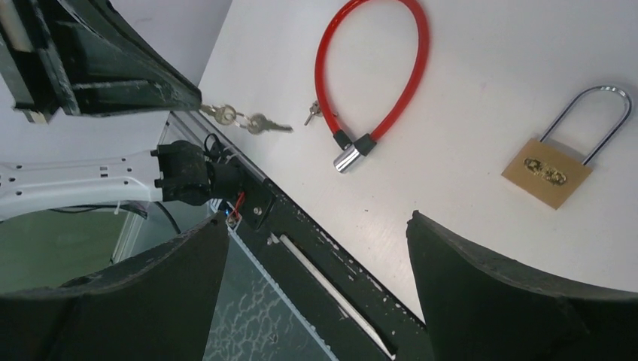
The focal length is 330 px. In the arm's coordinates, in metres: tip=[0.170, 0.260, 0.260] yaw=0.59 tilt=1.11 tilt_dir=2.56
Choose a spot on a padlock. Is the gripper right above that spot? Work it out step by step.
Padlock: pixel (543, 171)
Spot straight below the gripper: (467, 210)
Offset right in the image ≈ 0.073 m
Offset up in the image ≈ 0.037 m
Image right, in the arm's axes = (cos(yaw), sin(yaw)) = (cos(0.59), sin(0.59)) = (0.831, 0.556)
Image up, in the arm's axes = (-sin(yaw), cos(yaw)) = (-0.556, 0.831)
Move = offset right × image right + offset up × image up = 0.073 × (0.831, 0.556) + 0.037 × (-0.556, 0.831) = (0.040, 0.071) m
Target = tip + move = (0.170, 0.260) + (0.040, 0.071) = (0.210, 0.331) m
Distance to move = √(0.040² + 0.071²) = 0.081 m
Lined up (within 0.02 m)? 0.081 ≥ 0.02, so no
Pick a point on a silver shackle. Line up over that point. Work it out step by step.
Silver shackle: pixel (606, 88)
Spot straight below the gripper: (467, 210)
Offset right in the image ≈ 0.121 m
Offset up in the image ≈ 0.109 m
Image right, in the arm's axes = (cos(yaw), sin(yaw)) = (cos(0.59), sin(0.59)) = (0.831, 0.556)
Image up, in the arm's axes = (-sin(yaw), cos(yaw)) = (-0.556, 0.831)
Move = offset right × image right + offset up × image up = 0.121 × (0.831, 0.556) + 0.109 × (-0.556, 0.831) = (0.040, 0.158) m
Target = tip + move = (0.170, 0.260) + (0.040, 0.158) = (0.210, 0.418) m
Distance to move = √(0.040² + 0.158²) = 0.163 m
Lined up before moving (within 0.02 m)? 0.163 ≥ 0.02, so no
